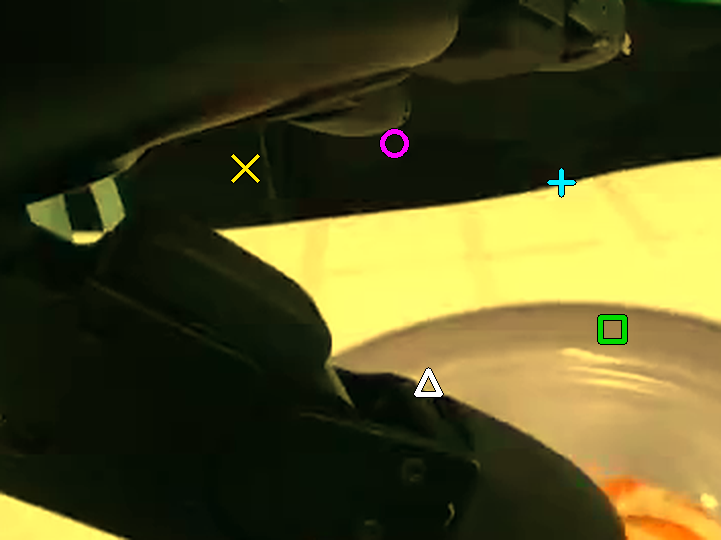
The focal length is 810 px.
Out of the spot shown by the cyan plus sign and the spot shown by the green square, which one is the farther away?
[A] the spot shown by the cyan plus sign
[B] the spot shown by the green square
A
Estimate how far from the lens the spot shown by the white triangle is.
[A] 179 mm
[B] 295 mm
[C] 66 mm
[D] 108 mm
B
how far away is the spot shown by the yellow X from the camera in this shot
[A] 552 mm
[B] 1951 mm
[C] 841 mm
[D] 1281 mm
C
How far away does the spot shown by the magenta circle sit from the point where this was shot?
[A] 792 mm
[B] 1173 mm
A
